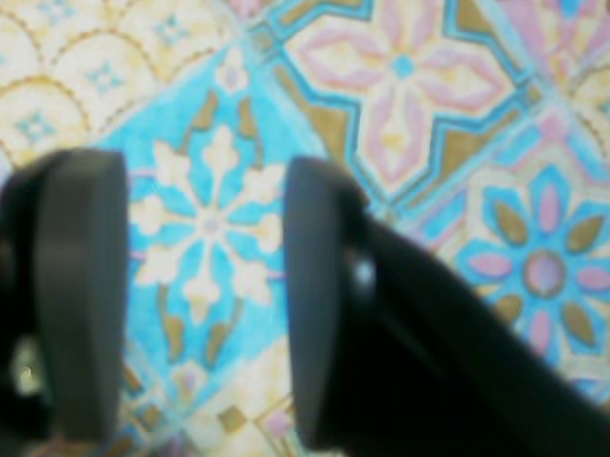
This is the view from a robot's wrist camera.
Q1. Please tell me the depth of the point at (75, 50) as seen from the camera. [centimetres] Round it. Leave out the unit.
A1. 22

Q2. Please tell me the depth of the point at (395, 45) as seen from the camera. [centimetres] Round it. Leave out the unit.
A2. 26

Q3. Please tell me the depth of the point at (503, 101) as seen from the camera. [centimetres] Round it. Leave out the unit.
A3. 27

Q4. Please tell me the depth of the point at (165, 347) as seen from the camera. [centimetres] Round it. Leave out the unit.
A4. 22

Q5. Please tell me the depth of the point at (188, 304) as seen from the camera. [centimetres] Round it. Leave out the unit.
A5. 22

Q6. Please tell me the depth of the point at (375, 23) as seen from the camera. [centimetres] Round it. Leave out the unit.
A6. 25

Q7. I need the actual distance from the point at (503, 101) to the point at (398, 24), not the on-screen one. [centimetres] Round it. Leave out the unit.
A7. 5

Q8. Has the point at (398, 24) got more than 40 cm of space between it and the camera? True or false?
A8. false

